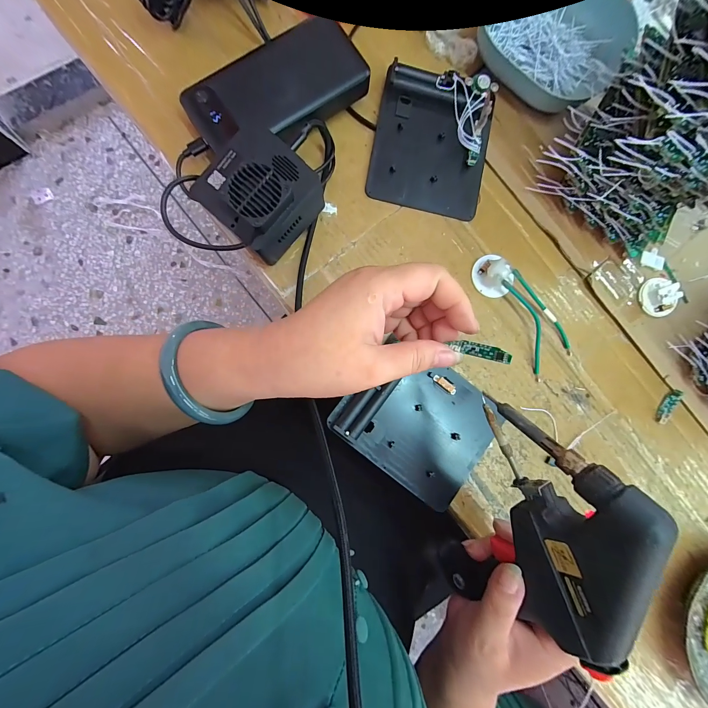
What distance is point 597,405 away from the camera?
310mm

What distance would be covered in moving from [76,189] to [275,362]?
1235 mm

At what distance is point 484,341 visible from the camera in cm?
30.3

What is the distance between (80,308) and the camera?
0.95 metres

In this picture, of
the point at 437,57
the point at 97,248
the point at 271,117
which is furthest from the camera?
the point at 97,248

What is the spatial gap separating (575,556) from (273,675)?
0.16 m

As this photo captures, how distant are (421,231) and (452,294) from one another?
5.85 inches

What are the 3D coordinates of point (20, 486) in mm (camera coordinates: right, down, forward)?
(-120, 47, 111)

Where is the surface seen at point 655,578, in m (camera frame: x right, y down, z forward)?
(0.138, 0.103, 0.142)

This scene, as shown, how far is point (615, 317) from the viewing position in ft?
1.04

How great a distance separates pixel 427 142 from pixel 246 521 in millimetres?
348

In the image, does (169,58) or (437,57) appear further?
(437,57)

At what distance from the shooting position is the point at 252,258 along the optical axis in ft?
0.91

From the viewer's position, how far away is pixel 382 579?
29.0 centimetres

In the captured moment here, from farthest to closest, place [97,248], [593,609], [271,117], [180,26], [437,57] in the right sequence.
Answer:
[97,248]
[437,57]
[180,26]
[271,117]
[593,609]

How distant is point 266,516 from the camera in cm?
18.0

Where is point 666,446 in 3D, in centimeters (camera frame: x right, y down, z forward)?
(32.2, 9.6, 31.8)

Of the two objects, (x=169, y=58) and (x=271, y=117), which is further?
(x=169, y=58)

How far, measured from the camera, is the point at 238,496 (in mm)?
176

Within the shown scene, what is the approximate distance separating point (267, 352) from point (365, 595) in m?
0.18

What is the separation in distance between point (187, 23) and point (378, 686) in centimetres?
53.2

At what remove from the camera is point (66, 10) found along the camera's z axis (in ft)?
0.89

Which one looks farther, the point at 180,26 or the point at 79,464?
the point at 180,26
